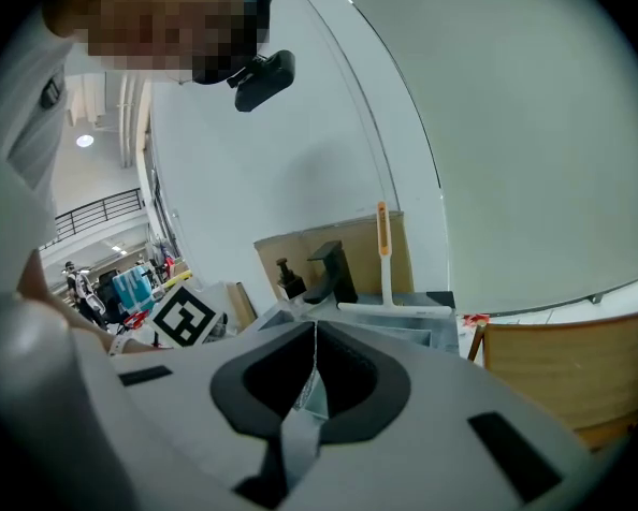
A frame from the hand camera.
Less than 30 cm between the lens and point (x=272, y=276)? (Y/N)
N.
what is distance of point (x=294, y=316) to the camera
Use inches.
It's roughly 17.3 in from the lens.
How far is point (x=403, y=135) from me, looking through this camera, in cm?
Approximately 26.6 cm.
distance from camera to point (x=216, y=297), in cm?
The camera is 105.6 cm from point (x=216, y=297).
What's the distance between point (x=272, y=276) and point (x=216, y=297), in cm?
About 66.2 cm.
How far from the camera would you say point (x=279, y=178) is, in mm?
That's 502 mm.
